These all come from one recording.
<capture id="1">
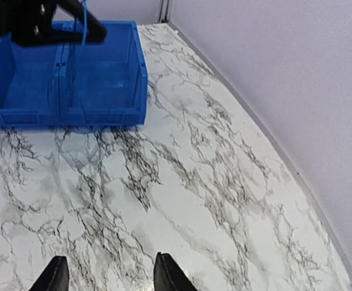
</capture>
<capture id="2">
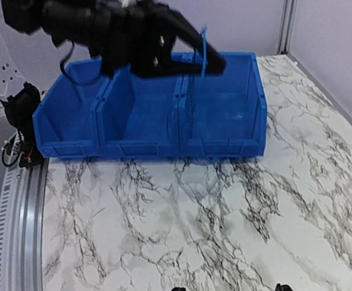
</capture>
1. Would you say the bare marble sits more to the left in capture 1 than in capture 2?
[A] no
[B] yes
B
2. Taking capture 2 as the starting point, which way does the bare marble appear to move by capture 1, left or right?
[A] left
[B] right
A
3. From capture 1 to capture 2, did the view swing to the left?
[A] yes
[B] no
A
